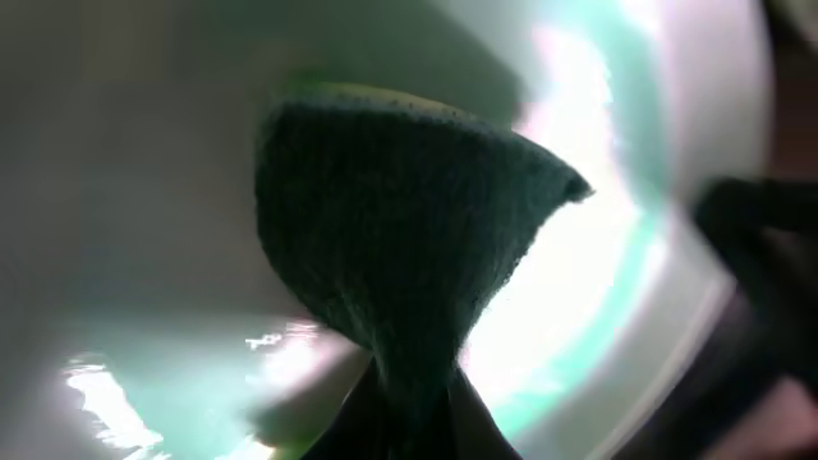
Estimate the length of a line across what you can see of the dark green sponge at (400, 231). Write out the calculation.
Physical size ≈ 5.6 cm
Opposite edges: (261, 129), (491, 298)
Apparent size = √((491 − 261)² + (298 − 129)²) = 285 px
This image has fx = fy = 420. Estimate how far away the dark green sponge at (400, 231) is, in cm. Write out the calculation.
Depth = focal length × physical size ÷ apparent size = 420 × 5.6 ÷ 285 = 8.3 cm
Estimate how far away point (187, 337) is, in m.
0.092
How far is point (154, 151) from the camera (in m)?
0.076
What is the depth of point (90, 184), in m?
0.076
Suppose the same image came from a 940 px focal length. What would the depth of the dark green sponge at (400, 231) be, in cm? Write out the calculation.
Depth = focal length × physical size ÷ apparent size = 940 × 5.6 ÷ 285 = 18.5 cm
